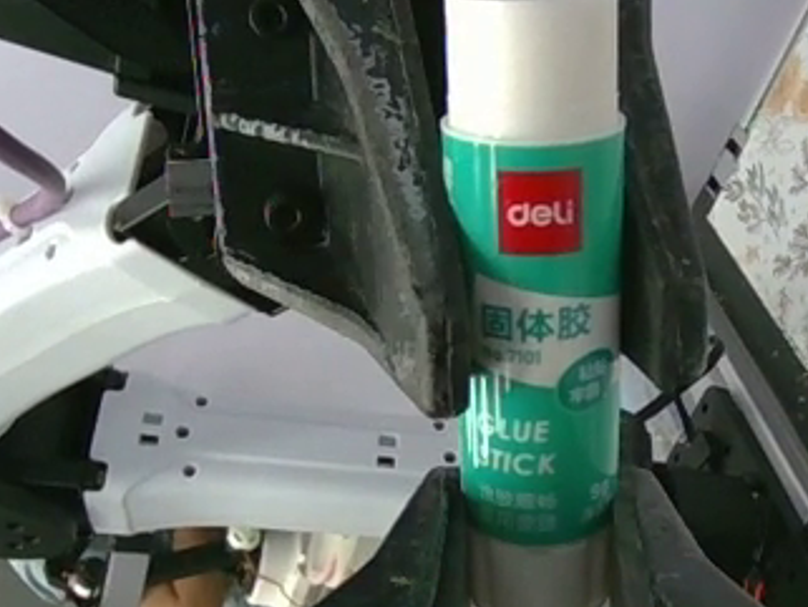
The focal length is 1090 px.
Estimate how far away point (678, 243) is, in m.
0.123
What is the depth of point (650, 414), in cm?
69.8
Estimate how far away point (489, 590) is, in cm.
13.2
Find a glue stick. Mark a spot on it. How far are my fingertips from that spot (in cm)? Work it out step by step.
Where the fingertips would meet: pixel (543, 484), depth ≈ 14.9 cm
Glue stick: pixel (534, 147), depth ≈ 11.1 cm
Forward = object depth − fingertip depth = 11.1 − 14.9 = -3.8 cm
Right of the fingertips ≈ -0.1 cm
Down from the fingertips ≈ -3.9 cm
Distance = √(forward² + right² + down²) = √((-3.8)² + (-0.1)² + (-3.9)²) = 5.4 cm
